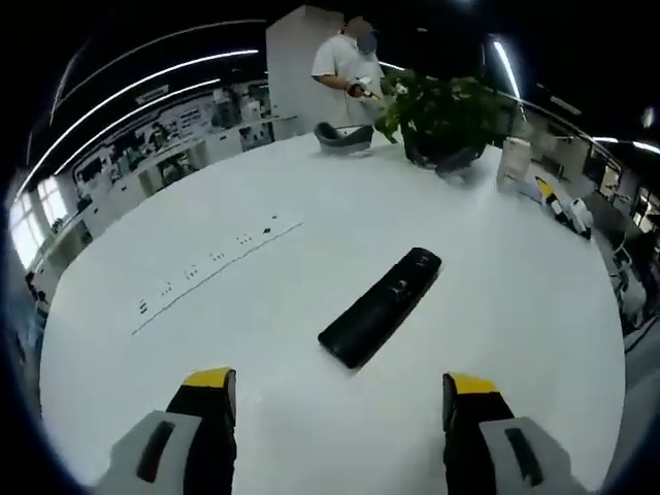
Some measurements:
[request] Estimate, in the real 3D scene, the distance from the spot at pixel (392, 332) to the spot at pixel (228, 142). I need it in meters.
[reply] The distance is about 2.453 meters.
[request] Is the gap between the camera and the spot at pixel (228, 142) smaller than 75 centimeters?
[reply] no
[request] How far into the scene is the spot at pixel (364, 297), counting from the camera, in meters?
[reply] Depth: 0.194 meters.
